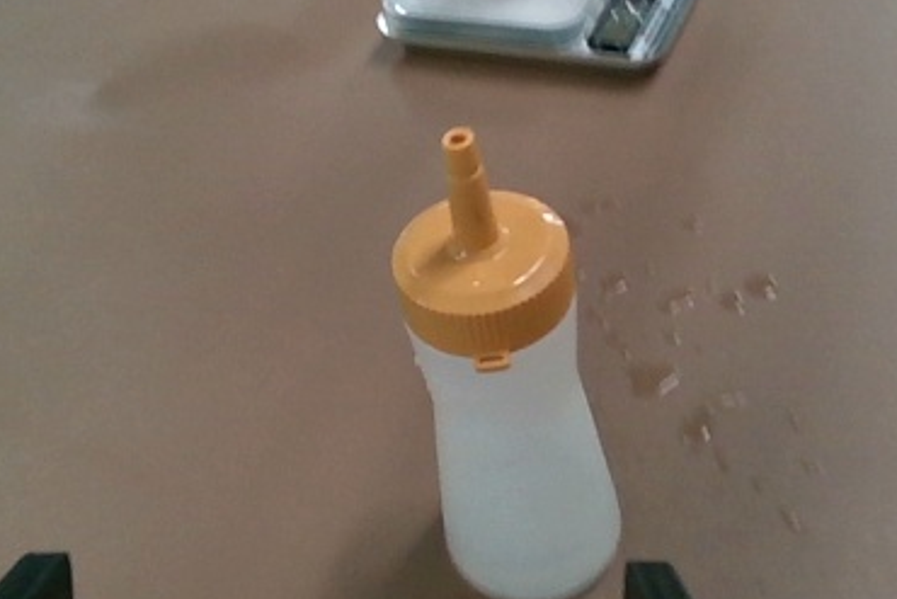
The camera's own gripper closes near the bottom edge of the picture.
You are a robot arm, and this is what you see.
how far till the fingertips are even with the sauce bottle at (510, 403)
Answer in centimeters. 12.5 cm
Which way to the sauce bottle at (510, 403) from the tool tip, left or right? right
